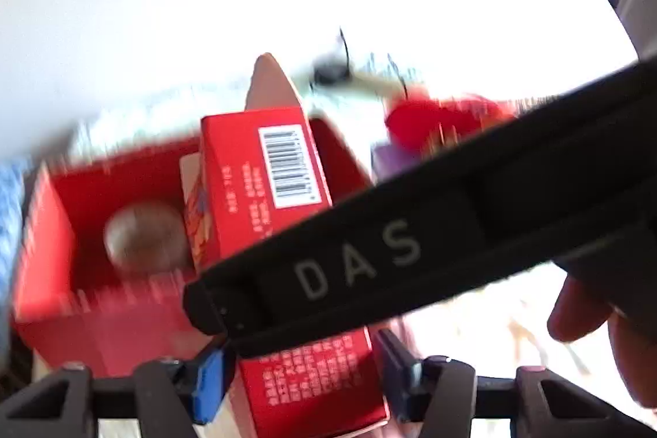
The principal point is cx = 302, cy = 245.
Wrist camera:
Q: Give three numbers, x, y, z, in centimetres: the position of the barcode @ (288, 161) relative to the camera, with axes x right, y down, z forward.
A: (-0.9, -2.6, 15.5)
